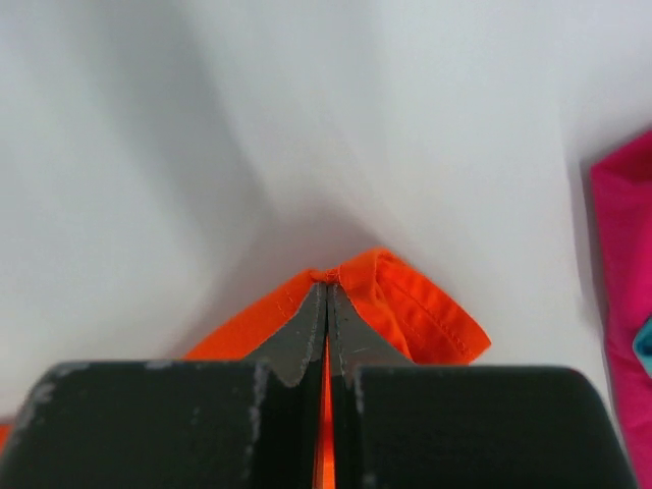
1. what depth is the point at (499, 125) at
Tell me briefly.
189 mm or so.
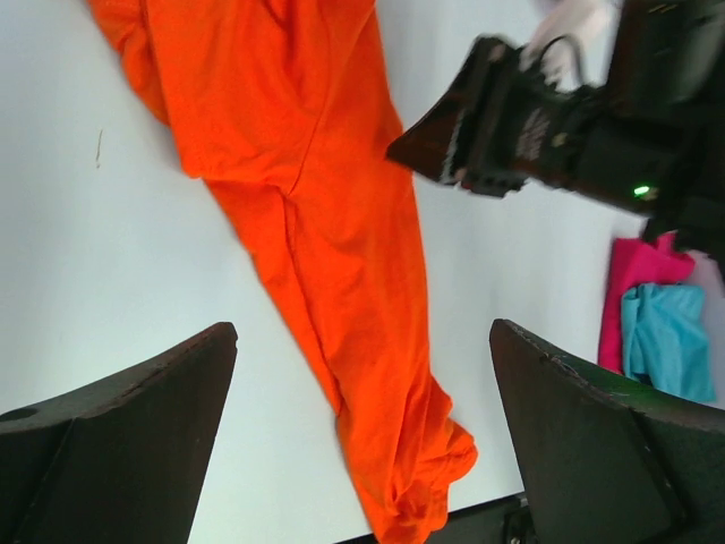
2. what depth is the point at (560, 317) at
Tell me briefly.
605 mm or so.
